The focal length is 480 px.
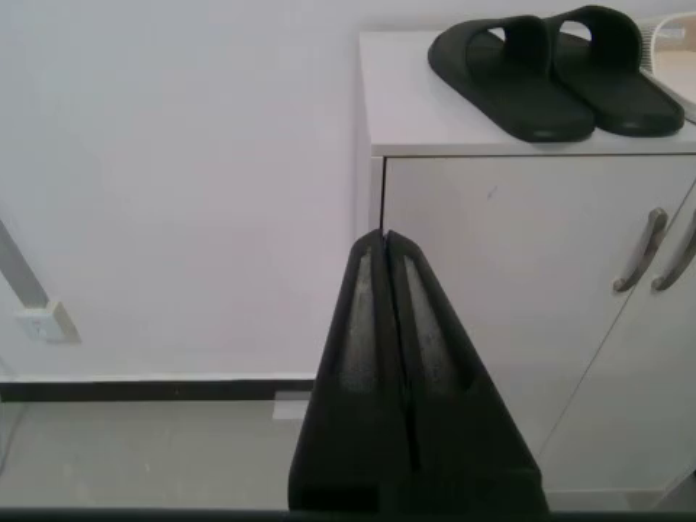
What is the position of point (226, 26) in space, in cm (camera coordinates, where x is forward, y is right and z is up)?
(57.1, -14.7, 28.3)

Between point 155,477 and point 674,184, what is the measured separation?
993 mm

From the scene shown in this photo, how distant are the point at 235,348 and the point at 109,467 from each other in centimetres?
35.6

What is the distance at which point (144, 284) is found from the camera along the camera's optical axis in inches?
32.71

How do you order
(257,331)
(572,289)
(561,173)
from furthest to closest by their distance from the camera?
(257,331), (572,289), (561,173)

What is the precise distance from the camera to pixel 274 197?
2.365 feet

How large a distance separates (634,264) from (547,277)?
8.1cm

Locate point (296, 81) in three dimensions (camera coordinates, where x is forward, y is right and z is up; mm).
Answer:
(611, -67, 231)

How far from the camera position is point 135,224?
29.29 inches

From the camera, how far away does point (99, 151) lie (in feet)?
2.177

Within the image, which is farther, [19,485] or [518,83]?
[19,485]

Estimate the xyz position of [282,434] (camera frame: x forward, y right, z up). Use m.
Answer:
(1.003, -0.143, -0.371)

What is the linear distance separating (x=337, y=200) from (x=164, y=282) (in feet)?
1.136

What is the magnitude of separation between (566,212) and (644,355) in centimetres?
26.6

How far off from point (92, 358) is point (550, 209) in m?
0.928

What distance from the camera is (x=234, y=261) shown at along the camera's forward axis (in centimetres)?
80.1

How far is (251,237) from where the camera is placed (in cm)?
76.7

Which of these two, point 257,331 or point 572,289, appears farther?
point 257,331

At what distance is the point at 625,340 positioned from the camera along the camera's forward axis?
524mm

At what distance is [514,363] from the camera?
543mm

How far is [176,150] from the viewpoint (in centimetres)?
66.6

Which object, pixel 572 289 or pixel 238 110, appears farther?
pixel 238 110

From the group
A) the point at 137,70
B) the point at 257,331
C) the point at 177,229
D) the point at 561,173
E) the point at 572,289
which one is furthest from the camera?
the point at 257,331
